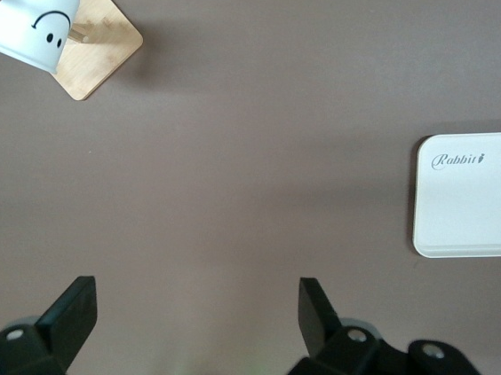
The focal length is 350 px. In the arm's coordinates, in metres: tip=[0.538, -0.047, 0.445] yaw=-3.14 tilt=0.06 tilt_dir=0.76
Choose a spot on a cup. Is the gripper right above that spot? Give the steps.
Cup: pixel (17, 11)
Going straight down, the gripper lands at: (226, 167)
Gap right in the picture ~ -0.174 m
Gap up in the picture ~ 0.182 m
Picture right, in the arm's axes = (cos(yaw), sin(yaw)) = (cos(-3.14), sin(-3.14)) = (-1.000, -0.002)
Picture up, in the arm's axes = (-sin(yaw), cos(yaw)) = (0.002, -1.000)
Move = gap right * picture right + gap up * picture up = -0.174 * (-1.000, -0.002) + 0.182 * (0.002, -1.000) = (0.174, -0.182) m
Goal = tip + move = (0.538, -0.047) + (0.174, -0.182) = (0.712, -0.229) m
Length of the move = sqrt(0.174**2 + (-0.182)**2) = 0.252 m
Lined up (within 0.02 m)? 0.252 >= 0.02, so no
